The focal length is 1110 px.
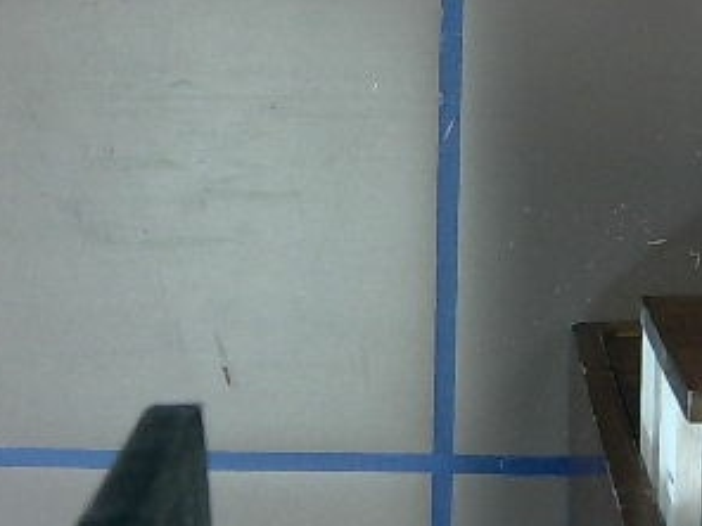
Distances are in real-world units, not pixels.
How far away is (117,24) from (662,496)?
29.7 cm

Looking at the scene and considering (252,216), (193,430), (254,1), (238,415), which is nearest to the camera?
(193,430)

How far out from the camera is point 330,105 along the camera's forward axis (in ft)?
1.598

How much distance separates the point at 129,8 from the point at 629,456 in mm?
278

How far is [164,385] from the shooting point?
53.9 centimetres

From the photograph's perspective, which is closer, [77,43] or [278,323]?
[77,43]

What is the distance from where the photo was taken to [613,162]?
0.483 meters

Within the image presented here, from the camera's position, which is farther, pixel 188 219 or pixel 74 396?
pixel 74 396

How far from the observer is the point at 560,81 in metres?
0.473

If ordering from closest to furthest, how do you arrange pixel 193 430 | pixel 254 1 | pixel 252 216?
pixel 193 430
pixel 254 1
pixel 252 216

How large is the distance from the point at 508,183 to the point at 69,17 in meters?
0.205

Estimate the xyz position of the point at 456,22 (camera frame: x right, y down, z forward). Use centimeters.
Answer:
(4.5, -10.4, 47.0)

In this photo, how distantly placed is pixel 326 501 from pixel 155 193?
0.558ft

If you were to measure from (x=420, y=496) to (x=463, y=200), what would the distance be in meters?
0.149

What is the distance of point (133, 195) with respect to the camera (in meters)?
0.509

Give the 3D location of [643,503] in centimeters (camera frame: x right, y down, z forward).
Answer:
(9.5, 7.8, 36.2)

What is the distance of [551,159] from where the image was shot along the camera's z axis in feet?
1.592

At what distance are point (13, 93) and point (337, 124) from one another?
0.143m

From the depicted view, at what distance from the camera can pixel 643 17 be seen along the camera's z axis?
461mm

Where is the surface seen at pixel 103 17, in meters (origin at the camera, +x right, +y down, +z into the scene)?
(-0.107, -0.106, 0.484)

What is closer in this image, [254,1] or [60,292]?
[254,1]

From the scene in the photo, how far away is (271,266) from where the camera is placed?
51.4 centimetres

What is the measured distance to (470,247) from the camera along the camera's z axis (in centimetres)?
50.2
